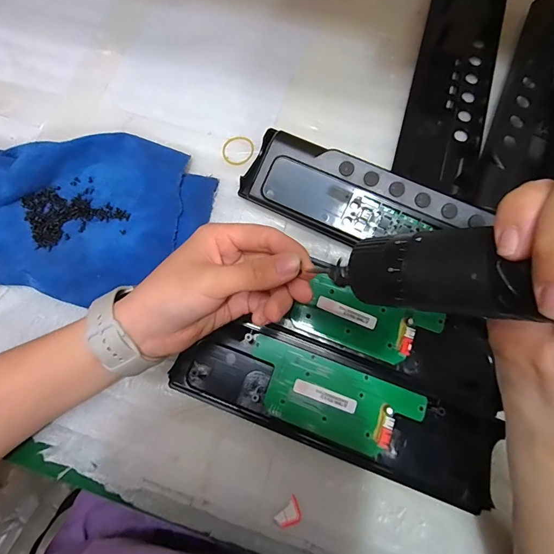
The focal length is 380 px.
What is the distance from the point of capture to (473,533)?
0.30 m

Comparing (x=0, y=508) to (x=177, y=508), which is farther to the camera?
(x=0, y=508)

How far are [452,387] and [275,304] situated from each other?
0.534ft

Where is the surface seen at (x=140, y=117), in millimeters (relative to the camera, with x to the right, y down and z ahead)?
(-136, -159, 354)

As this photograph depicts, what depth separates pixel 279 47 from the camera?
1.218 ft

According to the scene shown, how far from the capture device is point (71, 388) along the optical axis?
9.88 inches

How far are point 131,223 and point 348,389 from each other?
0.23m

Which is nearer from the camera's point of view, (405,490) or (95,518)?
(405,490)

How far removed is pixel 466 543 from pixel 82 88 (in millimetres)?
518

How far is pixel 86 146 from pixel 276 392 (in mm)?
279

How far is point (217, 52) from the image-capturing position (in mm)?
368

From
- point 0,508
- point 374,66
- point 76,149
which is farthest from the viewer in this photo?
point 0,508

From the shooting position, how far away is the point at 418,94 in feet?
1.16

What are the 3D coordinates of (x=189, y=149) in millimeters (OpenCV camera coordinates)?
(-86, -125, 352)

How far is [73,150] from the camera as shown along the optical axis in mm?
332

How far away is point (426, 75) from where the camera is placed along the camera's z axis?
0.36 meters

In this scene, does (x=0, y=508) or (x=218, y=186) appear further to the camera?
(x=0, y=508)

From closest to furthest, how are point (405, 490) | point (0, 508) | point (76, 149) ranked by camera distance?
point (405, 490), point (76, 149), point (0, 508)

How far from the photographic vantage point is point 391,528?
0.30 metres

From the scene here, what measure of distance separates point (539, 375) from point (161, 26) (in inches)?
17.26

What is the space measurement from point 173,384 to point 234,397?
0.05m

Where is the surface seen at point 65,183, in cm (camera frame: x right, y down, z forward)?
(-20.1, -9.0, 34.1)

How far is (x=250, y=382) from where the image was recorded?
314 millimetres
